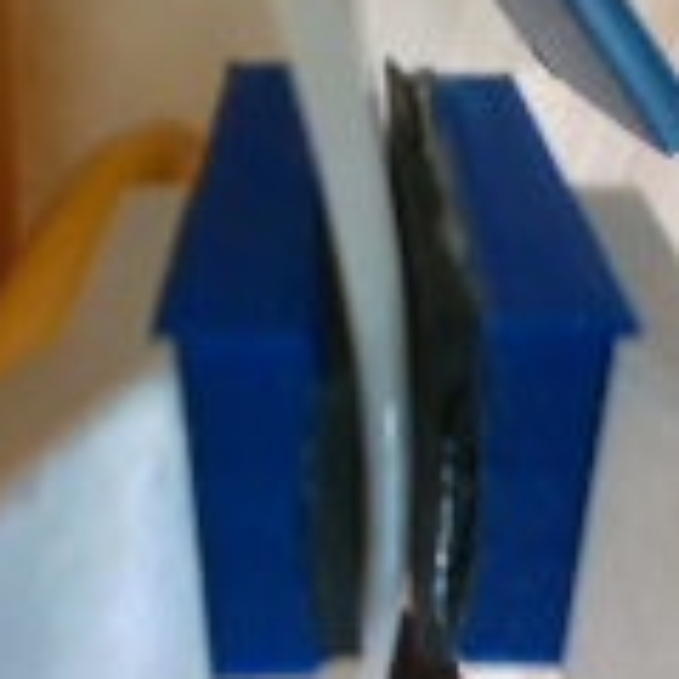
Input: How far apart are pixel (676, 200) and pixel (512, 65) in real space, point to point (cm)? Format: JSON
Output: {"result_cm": 13.4}
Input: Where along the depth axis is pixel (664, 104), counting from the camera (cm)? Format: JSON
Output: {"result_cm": 28.4}
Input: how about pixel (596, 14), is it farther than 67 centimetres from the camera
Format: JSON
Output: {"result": false}
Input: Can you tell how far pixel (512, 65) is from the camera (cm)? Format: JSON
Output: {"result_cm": 42.1}
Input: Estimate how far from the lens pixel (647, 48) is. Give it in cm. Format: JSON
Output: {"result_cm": 28.1}
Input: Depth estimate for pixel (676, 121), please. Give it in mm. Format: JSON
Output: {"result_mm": 286}
